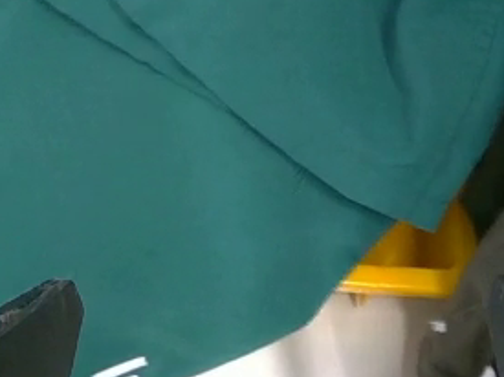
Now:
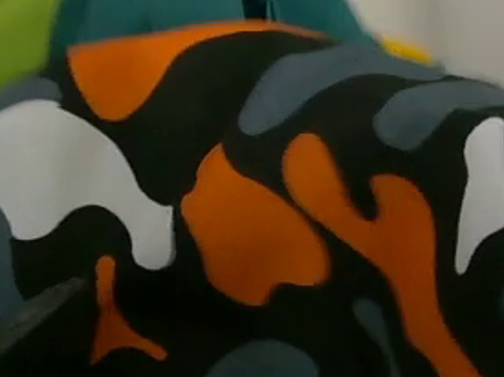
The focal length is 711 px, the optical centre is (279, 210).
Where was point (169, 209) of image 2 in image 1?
out of view
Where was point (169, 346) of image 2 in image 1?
out of view
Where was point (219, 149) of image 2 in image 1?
out of view
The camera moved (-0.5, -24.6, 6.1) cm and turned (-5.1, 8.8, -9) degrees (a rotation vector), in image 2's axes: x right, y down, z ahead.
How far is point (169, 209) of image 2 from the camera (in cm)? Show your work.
Same point in image 1: out of view, so can't triangulate
Depth by eye ≈ 14.5 cm
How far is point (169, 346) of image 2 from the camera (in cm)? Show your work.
Same point in image 1: out of view, so can't triangulate
Depth by eye ≈ 13.5 cm
